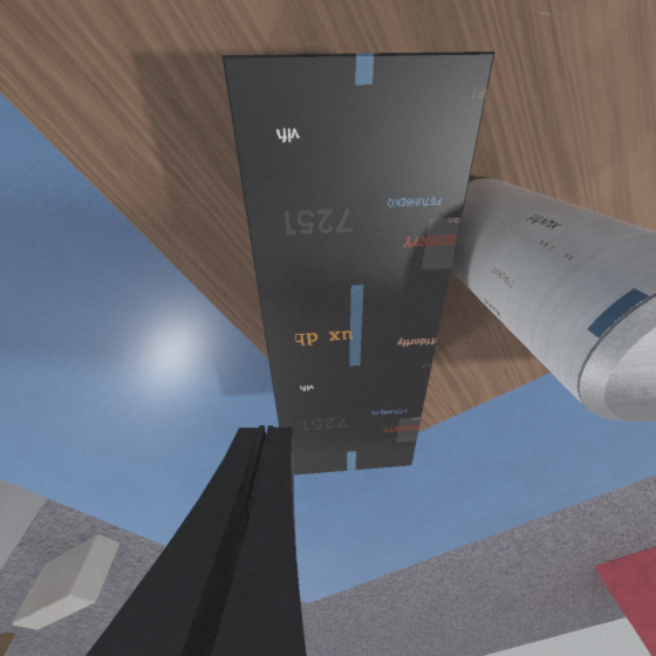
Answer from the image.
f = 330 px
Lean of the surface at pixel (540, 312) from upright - 0°
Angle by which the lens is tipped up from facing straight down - 34°
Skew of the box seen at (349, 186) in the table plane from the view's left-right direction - 89°
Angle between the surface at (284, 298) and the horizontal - 0°
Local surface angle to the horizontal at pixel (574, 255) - 90°
